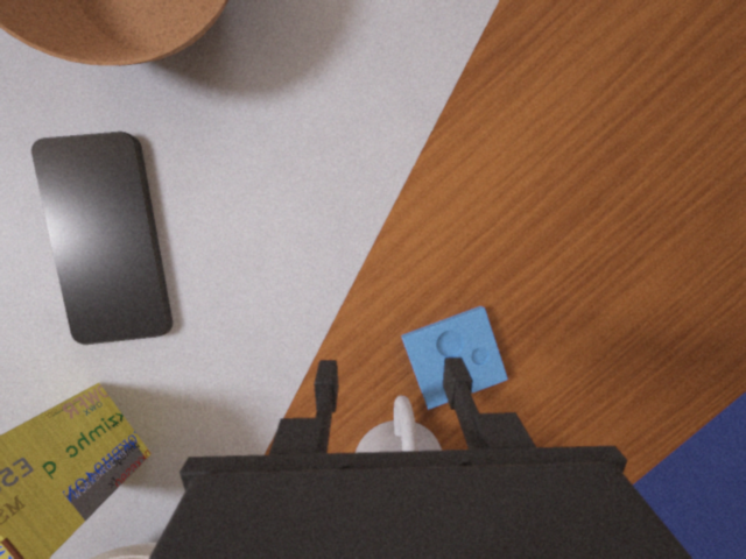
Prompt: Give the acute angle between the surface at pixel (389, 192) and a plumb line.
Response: about 90°

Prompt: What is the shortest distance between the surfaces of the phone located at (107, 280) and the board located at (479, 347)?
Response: about 185 mm

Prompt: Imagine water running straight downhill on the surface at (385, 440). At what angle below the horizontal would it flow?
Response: about 89°

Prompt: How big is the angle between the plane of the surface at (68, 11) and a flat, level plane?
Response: about 52°

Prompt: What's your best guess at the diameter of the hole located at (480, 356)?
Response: about 15 mm

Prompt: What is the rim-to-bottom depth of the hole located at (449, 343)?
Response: about 4 mm

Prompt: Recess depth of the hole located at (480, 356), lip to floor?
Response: about 3 mm

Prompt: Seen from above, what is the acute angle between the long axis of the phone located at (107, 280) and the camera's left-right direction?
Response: about 84°

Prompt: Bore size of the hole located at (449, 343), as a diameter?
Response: about 23 mm

